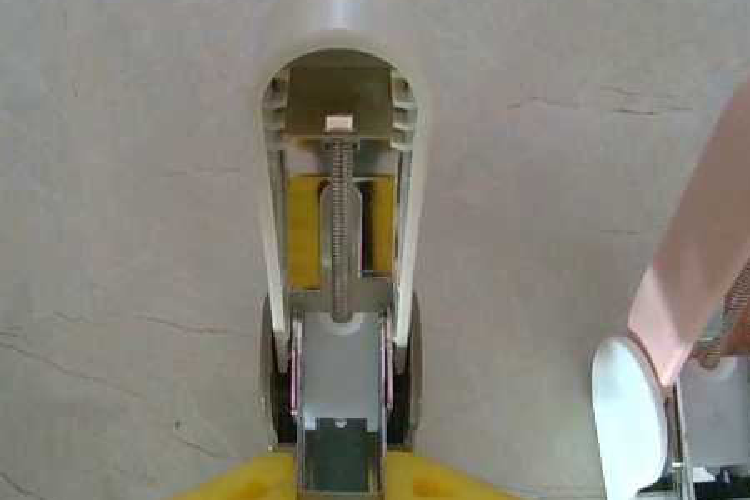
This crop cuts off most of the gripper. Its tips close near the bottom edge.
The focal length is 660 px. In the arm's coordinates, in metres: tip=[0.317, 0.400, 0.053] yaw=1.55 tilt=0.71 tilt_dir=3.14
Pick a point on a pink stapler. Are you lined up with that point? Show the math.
Pink stapler: pixel (705, 405)
Spot straight below the gripper: (337, 482)
Offset right in the picture ≈ 0.062 m
Offset up in the picture ≈ 0.011 m
Picture right, in the arm's axes = (cos(yaw), sin(yaw)) = (cos(1.55), sin(1.55)) = (0.021, 1.000)
Picture up, in the arm's axes = (-sin(yaw), cos(yaw)) = (-1.000, 0.021)
Move = offset right × picture right + offset up × picture up = 0.062 × (0.021, 1.000) + 0.011 × (-1.000, 0.021) = (-0.010, 0.062) m
New position = tip + move = (0.317, 0.400) + (-0.010, 0.062) = (0.307, 0.462) m
Distance to move = √((-0.010)² + 0.062²) = 0.063 m
Lined up (within 0.02 m)? 0.063 ≥ 0.02, so no
